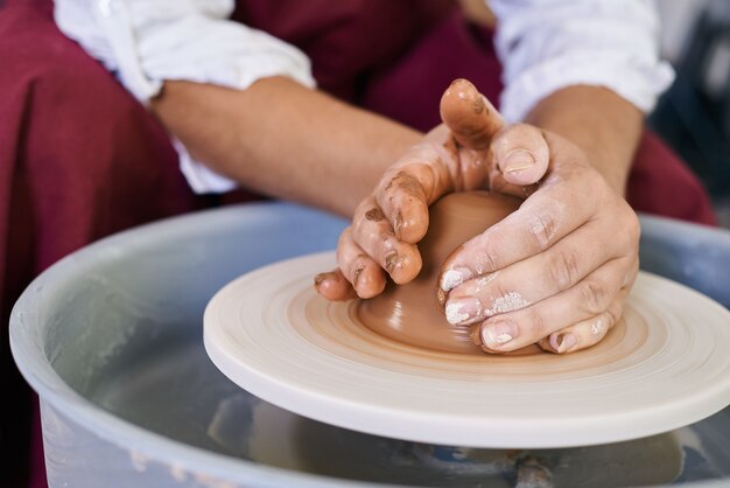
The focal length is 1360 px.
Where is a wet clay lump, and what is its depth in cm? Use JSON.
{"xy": [420, 294], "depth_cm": 83.3}
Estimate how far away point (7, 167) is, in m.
0.927
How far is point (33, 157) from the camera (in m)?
0.955
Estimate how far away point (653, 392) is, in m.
0.771
